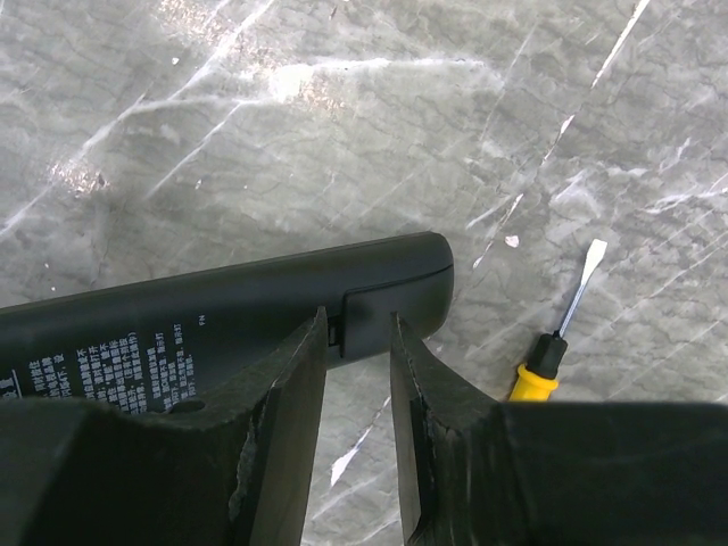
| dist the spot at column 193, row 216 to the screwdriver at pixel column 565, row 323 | 7.0 in |
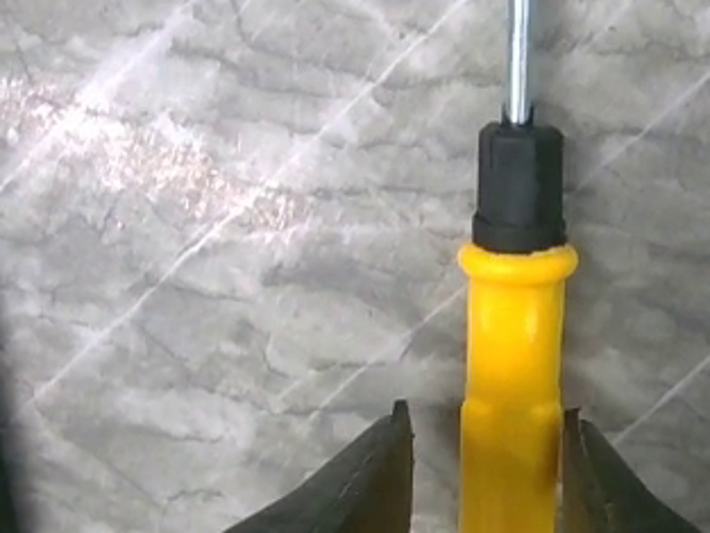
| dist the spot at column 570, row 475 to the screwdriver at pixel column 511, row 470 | 0.5 in |
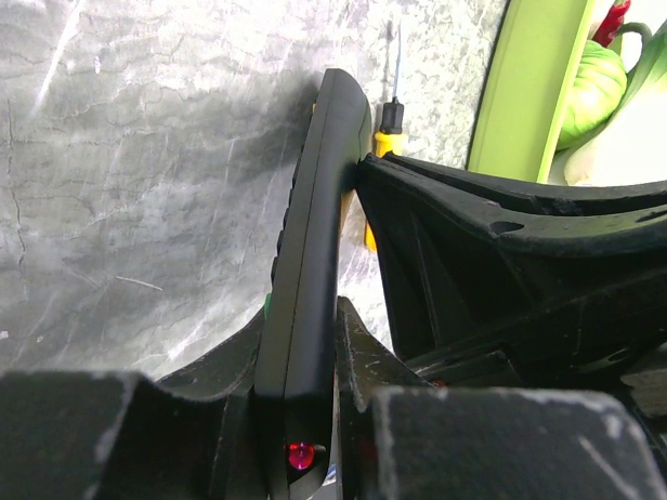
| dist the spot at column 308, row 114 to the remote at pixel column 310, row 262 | 5.4 in |
